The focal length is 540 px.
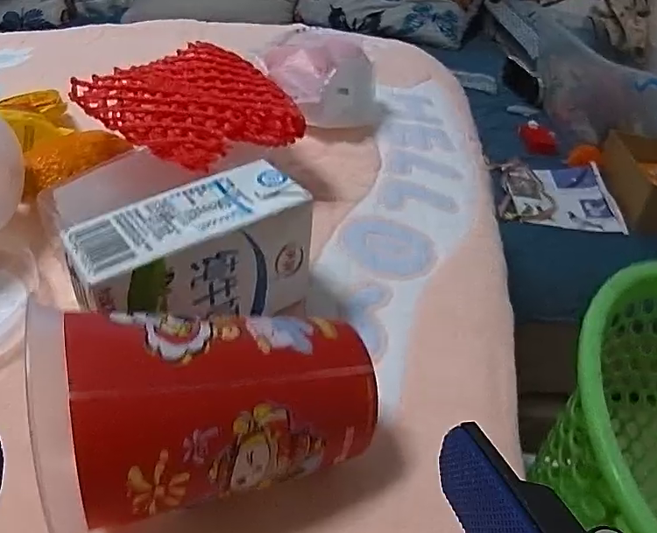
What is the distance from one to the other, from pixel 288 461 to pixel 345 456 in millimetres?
26

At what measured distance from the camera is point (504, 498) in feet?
0.28

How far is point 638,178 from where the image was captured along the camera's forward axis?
2.935ft

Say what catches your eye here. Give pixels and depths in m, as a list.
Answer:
- red cup (209, 410): 0.152 m

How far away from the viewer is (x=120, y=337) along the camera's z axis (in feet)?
0.50

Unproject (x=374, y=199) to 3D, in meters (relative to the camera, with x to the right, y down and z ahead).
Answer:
(0.031, -0.045, 0.358)

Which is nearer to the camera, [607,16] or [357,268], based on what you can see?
[357,268]

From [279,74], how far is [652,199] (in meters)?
0.79

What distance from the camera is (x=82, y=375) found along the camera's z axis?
13.6cm

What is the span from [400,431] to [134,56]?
498 millimetres

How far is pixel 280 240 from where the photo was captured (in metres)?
0.24

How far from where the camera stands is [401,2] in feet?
5.35

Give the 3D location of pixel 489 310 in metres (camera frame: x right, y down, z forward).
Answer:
(0.090, 0.024, 0.290)

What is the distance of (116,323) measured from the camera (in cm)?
15.7

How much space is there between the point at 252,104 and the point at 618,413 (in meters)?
0.40

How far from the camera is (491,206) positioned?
377 mm

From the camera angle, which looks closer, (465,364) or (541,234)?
(465,364)

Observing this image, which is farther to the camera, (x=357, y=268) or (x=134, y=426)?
(x=357, y=268)
